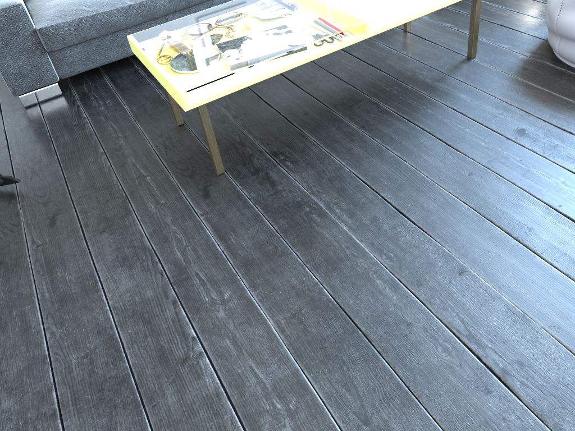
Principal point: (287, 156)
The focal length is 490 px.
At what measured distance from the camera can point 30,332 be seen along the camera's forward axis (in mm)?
1350

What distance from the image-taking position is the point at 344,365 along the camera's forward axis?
115cm

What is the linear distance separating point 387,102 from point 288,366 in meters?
1.18

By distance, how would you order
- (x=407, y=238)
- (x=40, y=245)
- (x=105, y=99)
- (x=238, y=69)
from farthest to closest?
1. (x=238, y=69)
2. (x=105, y=99)
3. (x=40, y=245)
4. (x=407, y=238)

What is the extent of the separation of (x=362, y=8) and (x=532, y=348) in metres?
10.2

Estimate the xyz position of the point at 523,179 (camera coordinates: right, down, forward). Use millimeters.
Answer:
(741, 71, 1552)

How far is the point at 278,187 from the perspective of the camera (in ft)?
5.53

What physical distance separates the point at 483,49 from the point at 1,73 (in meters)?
2.22

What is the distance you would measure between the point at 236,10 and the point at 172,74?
207 centimetres

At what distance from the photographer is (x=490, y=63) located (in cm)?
215

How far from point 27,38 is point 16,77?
7.7 inches

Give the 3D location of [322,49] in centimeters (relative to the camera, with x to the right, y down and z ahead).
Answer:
(12, -37, 168)

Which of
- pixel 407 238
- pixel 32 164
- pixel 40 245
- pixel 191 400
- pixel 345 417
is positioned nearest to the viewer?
pixel 345 417

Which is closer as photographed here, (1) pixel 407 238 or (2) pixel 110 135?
(1) pixel 407 238

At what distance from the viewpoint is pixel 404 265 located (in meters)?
1.35

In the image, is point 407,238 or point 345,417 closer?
point 345,417

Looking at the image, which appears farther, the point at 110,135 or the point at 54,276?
the point at 110,135

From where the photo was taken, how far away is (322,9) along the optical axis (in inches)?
427

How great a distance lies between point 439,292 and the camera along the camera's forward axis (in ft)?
4.15

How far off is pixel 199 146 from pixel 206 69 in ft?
30.7

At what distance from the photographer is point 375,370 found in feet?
3.70

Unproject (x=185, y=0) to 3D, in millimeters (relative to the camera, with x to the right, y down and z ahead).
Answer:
(-522, -800, 2531)

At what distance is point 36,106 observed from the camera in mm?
2436
